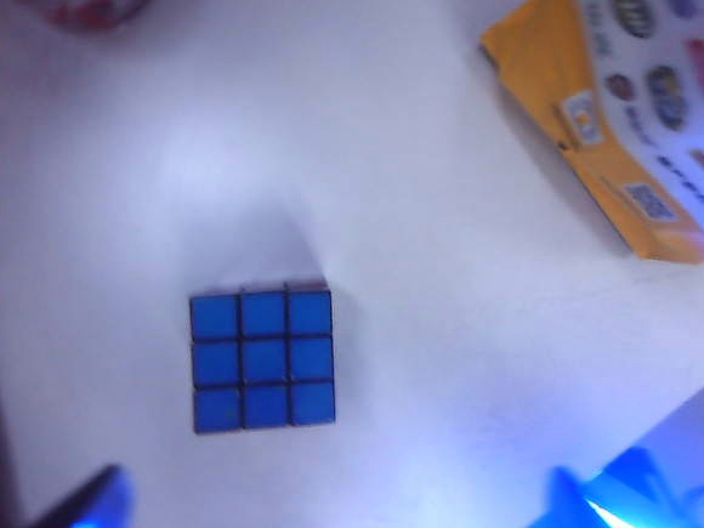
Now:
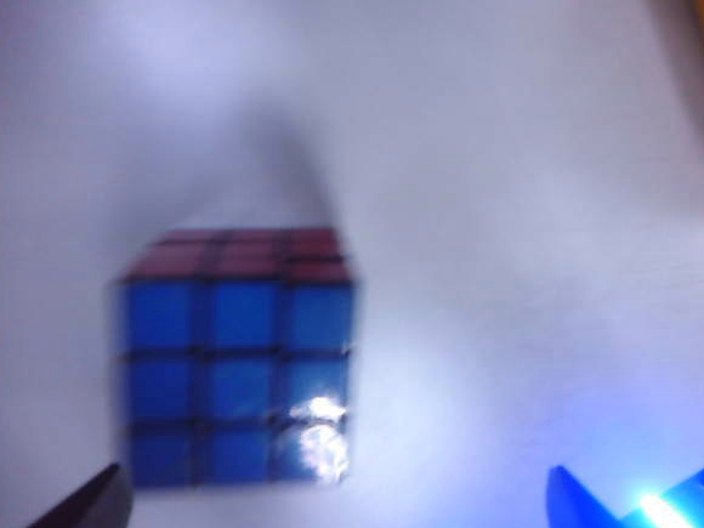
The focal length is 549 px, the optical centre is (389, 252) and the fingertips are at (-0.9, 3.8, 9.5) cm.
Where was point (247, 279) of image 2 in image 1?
[265, 293]
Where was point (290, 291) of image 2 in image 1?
[292, 299]
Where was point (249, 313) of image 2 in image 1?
[267, 313]
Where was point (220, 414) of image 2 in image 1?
[253, 377]
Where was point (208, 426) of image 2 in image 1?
[246, 386]
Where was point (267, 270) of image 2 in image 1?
[278, 289]
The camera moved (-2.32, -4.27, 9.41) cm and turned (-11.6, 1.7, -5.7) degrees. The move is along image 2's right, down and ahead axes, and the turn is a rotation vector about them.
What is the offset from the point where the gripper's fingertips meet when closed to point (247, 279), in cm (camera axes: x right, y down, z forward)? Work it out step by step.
Same point in image 1: (265, 293)
Lens distortion: small
With the camera's turn undone = (265, 293) rotated by (11.6, -1.7, 5.7) degrees = (249, 168)
Disparity in y = 168 - 279 = -111 px
Pixels from centre = 168 - 252 = -84 px
Depth = (focal length * move down - pixels from centre * move ahead) / disparity = (549 * (-4.27) - (-84) * 9.41) / (-111) = (-2344.23 - (-790.44)) / (-111) = -1553.79 / (-111) = 14.0 cm
Right of the camera = (x - centre x) * depth / focal length = (247 - 389) * 14.0 / 549 = -3.6 cm
Down from the camera = (y - centre y) * depth / focal length = (279 - 252) * 14.0 / 549 = 0.7 cm
From the fingertips = (right, down, depth) - fingertips = (-3.6, 0.7, 14.0) - (-0.9, 3.8, 9.5) = (-2.7, -3.1, 4.5) cm
Would the fingertips close on that exact spot? no
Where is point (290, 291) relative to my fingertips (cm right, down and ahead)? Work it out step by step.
Same point in image 1: (292, 299)
Lens distortion: small
With the camera's turn undone = (292, 299) rotated by (11.6, -1.7, 5.7) degrees = (276, 177)
Disparity in y = 177 - 291 = -114 px
Pixels from centre = 177 - 252 = -75 px
Depth = (focal length * move down - pixels from centre * move ahead) / disparity = (549 * (-4.27) - (-75) * 9.41) / (-114) = (-2344.23 - (-705.75)) / (-114) = -1638.48 / (-114) = 14.4 cm
Right of the camera = (x - centre x) * depth / focal length = (290 - 389) * 14.4 / 549 = -2.6 cm
Down from the camera = (y - centre y) * depth / focal length = (291 - 252) * 14.4 / 549 = 1.0 cm
From the fingertips = (right, down, depth) - fingertips = (-2.6, 1.0, 14.4) - (-0.9, 3.8, 9.5) = (-1.7, -2.8, 4.9) cm
Would the fingertips close on that exact spot? no
